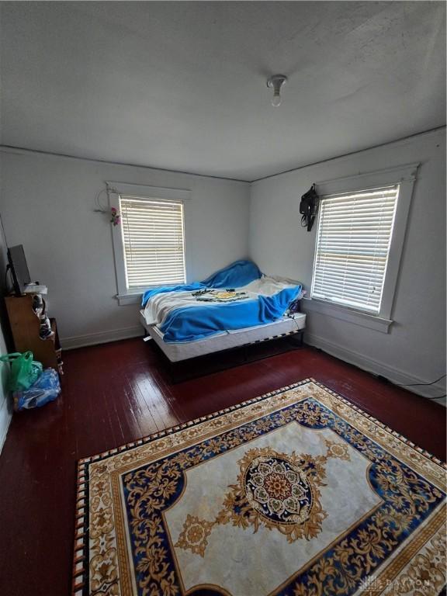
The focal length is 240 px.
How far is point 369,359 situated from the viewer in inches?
113

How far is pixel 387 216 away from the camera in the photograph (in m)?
2.60

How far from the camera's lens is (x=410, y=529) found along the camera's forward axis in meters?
1.31

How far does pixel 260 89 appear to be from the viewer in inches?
65.3

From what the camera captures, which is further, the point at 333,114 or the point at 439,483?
the point at 333,114

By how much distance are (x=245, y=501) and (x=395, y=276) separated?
248cm

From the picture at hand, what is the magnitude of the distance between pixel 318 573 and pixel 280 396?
1.30 meters

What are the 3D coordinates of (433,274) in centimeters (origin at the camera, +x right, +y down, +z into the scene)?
(200, -23, 231)

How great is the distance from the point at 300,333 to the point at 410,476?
209 centimetres

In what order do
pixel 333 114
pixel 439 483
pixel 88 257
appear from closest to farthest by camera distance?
pixel 439 483
pixel 333 114
pixel 88 257

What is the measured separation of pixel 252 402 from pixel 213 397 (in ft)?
1.25

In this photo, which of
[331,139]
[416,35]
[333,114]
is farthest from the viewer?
[331,139]

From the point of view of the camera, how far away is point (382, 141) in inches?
98.3

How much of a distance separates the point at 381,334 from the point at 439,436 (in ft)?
3.52

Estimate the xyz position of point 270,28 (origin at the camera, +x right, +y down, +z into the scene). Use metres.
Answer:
(0.22, -1.29, 1.17)

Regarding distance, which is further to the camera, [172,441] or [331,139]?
[331,139]

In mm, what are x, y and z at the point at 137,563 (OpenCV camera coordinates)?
(-411, 1274, 1165)

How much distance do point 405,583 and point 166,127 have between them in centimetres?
337

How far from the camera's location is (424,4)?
40.8 inches

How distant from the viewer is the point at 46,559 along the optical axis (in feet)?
3.89

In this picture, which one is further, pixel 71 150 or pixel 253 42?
pixel 71 150

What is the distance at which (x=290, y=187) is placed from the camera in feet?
12.1

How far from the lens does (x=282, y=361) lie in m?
3.10
